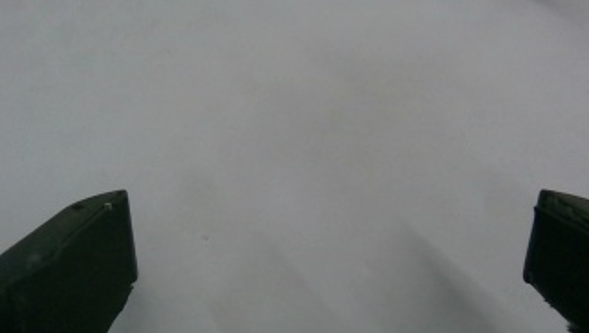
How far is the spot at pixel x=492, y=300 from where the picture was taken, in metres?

~0.116 metres

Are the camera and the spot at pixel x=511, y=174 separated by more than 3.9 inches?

Yes

